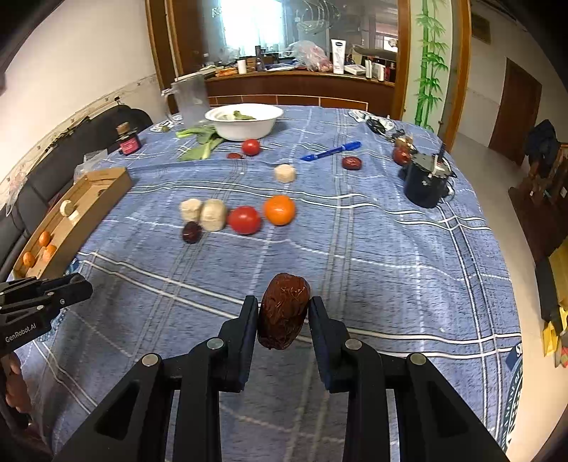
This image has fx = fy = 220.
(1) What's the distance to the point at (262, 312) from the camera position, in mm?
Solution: 107 mm.
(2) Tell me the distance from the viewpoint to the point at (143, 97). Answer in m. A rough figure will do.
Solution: 1.13 m.
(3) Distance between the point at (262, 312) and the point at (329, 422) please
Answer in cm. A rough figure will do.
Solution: 10 cm.
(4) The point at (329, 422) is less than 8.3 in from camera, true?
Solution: Yes.
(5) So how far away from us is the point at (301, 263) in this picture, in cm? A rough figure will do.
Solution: 20 cm.
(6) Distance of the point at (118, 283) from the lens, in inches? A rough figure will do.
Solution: 8 in.
